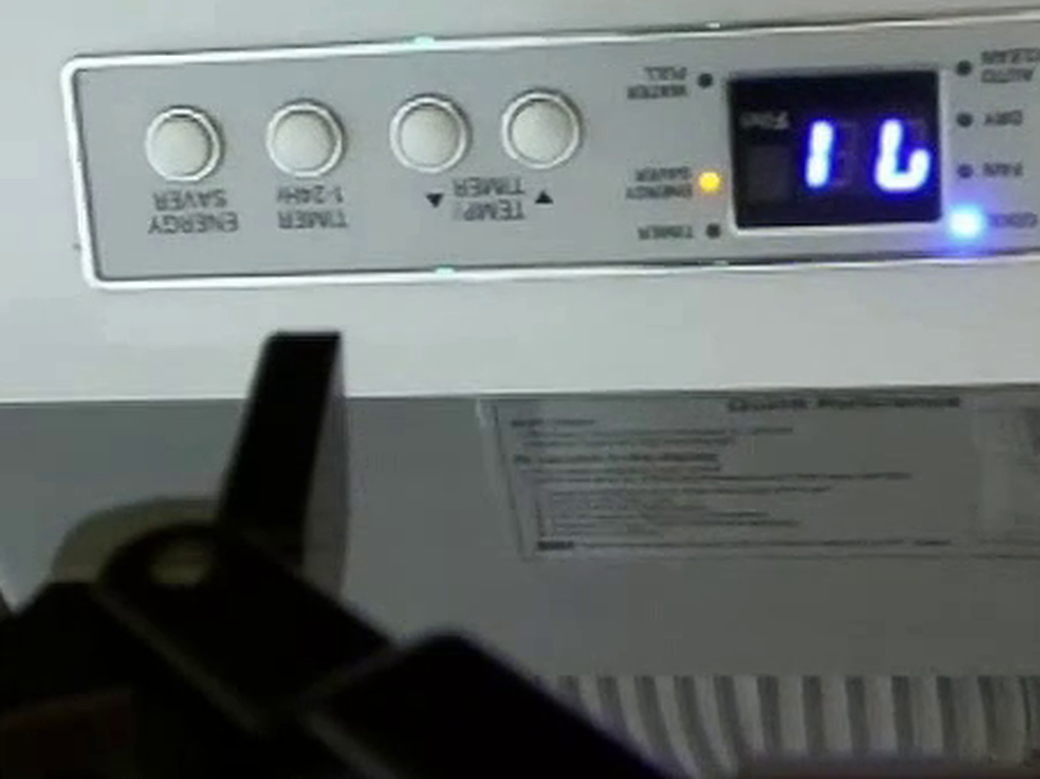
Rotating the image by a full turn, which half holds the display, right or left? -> Right
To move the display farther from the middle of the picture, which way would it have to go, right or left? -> Right
